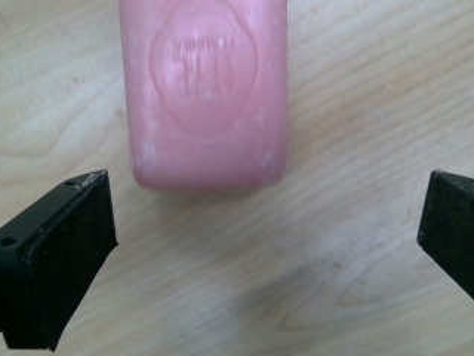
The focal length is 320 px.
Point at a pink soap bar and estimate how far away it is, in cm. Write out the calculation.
Location: (205, 46)
Opposite edges: (126, 94), (286, 94)
Size in the image = 286 - 126 = 160 px
Physical size ≈ 5.1 cm
Depth = focal length * physical size / size in the image = 320 * 5.1 / 160 = 10.2 cm
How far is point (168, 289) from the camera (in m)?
0.146
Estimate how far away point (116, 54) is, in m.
0.127
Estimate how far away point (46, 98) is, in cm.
13.0
